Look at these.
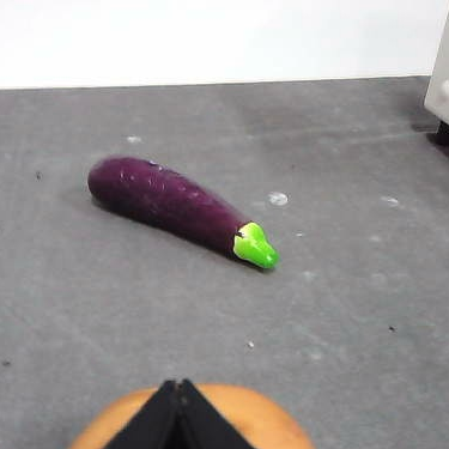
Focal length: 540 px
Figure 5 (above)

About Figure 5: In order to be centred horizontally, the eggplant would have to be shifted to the right.
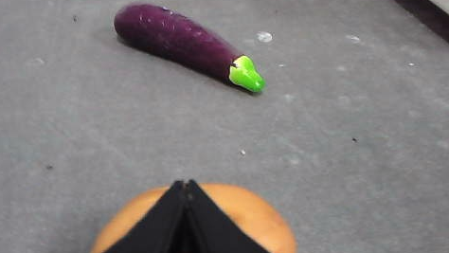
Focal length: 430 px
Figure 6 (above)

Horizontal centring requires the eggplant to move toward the right.
